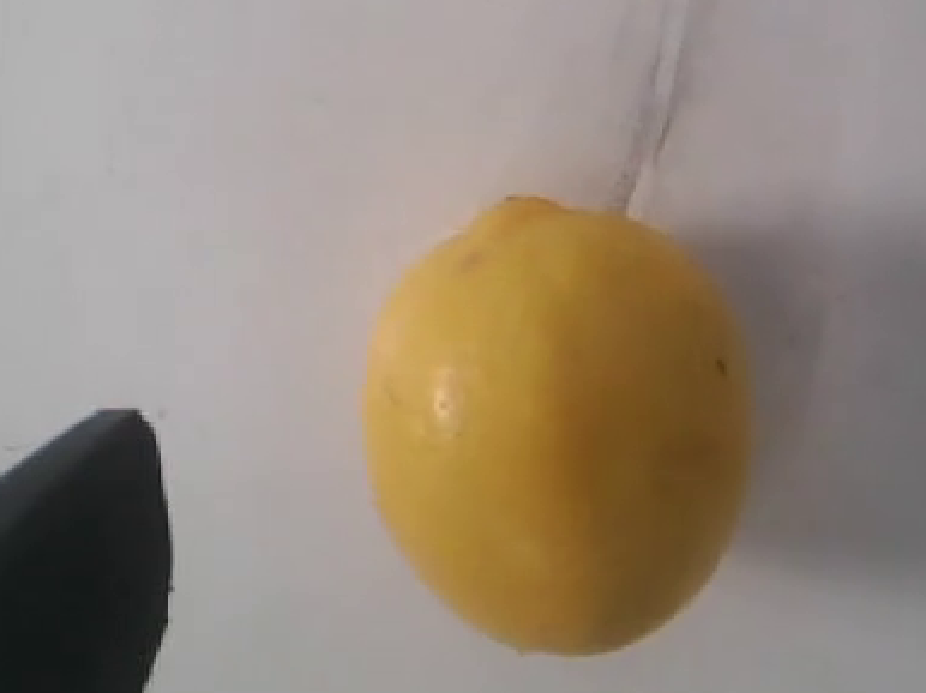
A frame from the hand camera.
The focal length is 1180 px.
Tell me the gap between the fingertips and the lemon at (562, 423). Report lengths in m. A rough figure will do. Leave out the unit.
0.03

